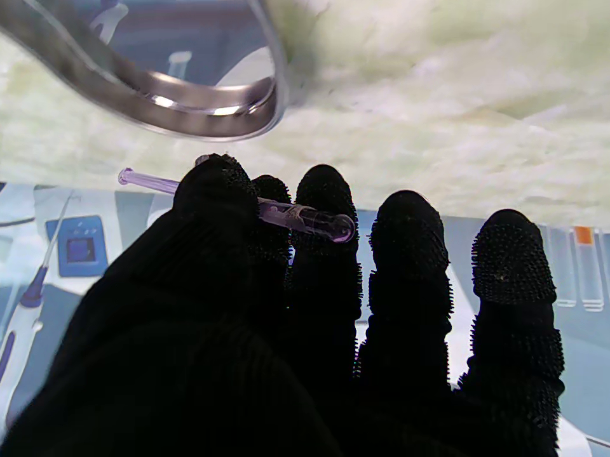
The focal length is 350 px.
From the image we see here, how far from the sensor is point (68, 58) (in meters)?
0.19

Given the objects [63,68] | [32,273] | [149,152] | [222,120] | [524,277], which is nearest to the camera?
[524,277]

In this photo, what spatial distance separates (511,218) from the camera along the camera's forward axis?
0.11 metres

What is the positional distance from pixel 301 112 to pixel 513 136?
142 mm

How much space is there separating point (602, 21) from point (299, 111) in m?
0.16

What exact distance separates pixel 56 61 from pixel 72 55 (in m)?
0.01

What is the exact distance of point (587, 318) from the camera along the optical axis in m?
0.46

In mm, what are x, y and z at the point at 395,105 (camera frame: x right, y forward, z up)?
(56, 212, 76)

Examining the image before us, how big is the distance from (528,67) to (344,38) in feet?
0.29

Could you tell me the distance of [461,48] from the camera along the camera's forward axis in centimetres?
15.6

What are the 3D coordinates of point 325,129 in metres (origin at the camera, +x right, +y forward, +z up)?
(0.015, 0.259, 0.074)

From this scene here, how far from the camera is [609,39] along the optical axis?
137 millimetres

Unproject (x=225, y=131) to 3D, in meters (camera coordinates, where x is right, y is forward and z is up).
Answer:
(-0.053, 0.235, 0.066)

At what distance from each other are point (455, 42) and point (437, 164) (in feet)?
0.49

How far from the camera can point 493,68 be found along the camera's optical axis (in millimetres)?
165

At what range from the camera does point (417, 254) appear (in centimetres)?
10.8

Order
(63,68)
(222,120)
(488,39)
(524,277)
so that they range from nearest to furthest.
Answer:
(524,277), (488,39), (63,68), (222,120)

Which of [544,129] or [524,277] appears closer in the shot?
[524,277]

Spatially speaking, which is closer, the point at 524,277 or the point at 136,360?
the point at 136,360

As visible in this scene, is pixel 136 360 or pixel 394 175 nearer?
pixel 136 360

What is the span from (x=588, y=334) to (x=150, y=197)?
2.245 feet

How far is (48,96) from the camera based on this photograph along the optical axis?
0.874 feet

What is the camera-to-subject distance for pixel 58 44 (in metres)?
0.18
